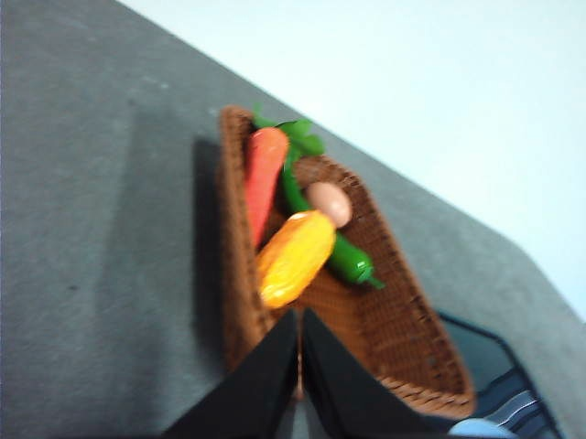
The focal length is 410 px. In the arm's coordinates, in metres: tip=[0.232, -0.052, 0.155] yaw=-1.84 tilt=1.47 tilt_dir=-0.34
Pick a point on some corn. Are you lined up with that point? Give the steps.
Corn: pixel (295, 260)
Where the gripper would land if lowered vertically: below the picture
Gap right in the picture ≈ 0.040 m
Gap up in the picture ≈ 0.154 m
Picture right, in the arm's axes = (cos(yaw), sin(yaw)) = (cos(-1.84), sin(-1.84)) = (-0.266, -0.964)
Picture up, in the arm's axes = (-sin(yaw), cos(yaw)) = (0.964, -0.266)
Move = gap right × picture right + gap up × picture up = 0.040 × (-0.266, -0.964) + 0.154 × (0.964, -0.266) = (0.138, -0.080) m
Goal = tip + move = (0.232, -0.052) + (0.138, -0.080) = (0.370, -0.132) m
Distance to move = √(0.138² + (-0.080)²) = 0.160 m
Lined up (within 0.02 m)? 0.160 ≥ 0.02, so no
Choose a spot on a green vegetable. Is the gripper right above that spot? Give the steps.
Green vegetable: pixel (348, 262)
Where the gripper would land if lowered vertically: below the picture
Gap right in the picture ≈ 0.108 m
Gap up in the picture ≈ 0.227 m
Picture right, in the arm's axes = (cos(yaw), sin(yaw)) = (cos(-1.84), sin(-1.84)) = (-0.266, -0.964)
Picture up, in the arm's axes = (-sin(yaw), cos(yaw)) = (0.964, -0.266)
Move = gap right × picture right + gap up × picture up = 0.108 × (-0.266, -0.964) + 0.227 × (0.964, -0.266) = (0.190, -0.164) m
Goal = tip + move = (0.232, -0.052) + (0.190, -0.164) = (0.422, -0.216) m
Distance to move = √(0.190² + (-0.164)²) = 0.251 m
Lined up (within 0.02 m)? 0.251 ≥ 0.02, so no
